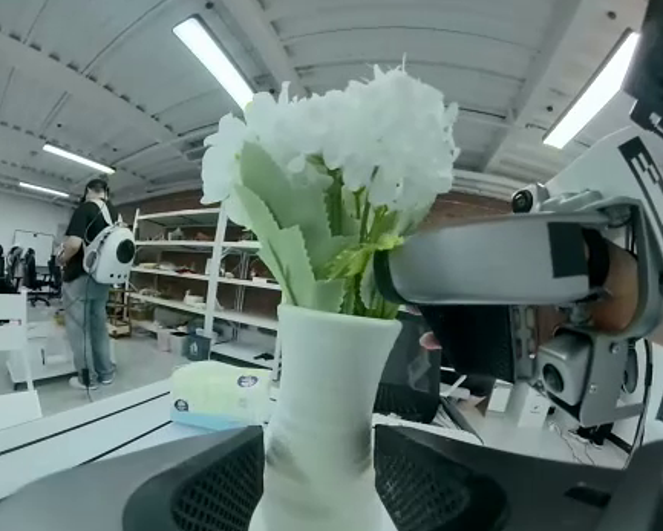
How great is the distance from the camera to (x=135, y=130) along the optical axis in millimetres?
2455

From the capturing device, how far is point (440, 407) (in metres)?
0.788

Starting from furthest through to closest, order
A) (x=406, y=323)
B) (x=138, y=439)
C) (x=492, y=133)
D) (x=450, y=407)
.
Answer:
(x=492, y=133)
(x=406, y=323)
(x=450, y=407)
(x=138, y=439)

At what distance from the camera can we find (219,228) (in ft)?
8.501

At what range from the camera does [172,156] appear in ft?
10.256

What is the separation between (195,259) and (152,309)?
119.9 cm

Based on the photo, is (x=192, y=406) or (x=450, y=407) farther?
(x=450, y=407)

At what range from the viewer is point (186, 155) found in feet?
9.303

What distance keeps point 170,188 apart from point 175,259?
56.94 inches

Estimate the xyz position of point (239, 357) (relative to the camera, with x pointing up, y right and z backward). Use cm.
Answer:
(-99.8, -102.6, -230.5)

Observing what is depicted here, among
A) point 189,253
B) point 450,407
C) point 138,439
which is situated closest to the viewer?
point 138,439

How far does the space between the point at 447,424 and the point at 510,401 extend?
216.8 cm

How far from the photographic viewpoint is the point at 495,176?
219.9 centimetres

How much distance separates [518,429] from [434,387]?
6.331 feet

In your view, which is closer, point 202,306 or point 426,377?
point 426,377

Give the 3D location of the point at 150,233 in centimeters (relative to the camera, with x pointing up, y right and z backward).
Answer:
(69.5, -316.7, -350.5)

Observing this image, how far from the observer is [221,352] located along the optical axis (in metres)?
2.378

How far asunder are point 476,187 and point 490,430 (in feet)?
8.353

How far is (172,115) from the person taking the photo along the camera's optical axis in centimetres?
232.1

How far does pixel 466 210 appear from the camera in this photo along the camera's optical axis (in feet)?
8.688

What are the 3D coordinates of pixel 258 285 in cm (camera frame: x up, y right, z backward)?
(-20.0, -78.8, -240.6)

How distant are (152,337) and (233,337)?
1.307 metres

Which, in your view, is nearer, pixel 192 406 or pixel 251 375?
pixel 192 406
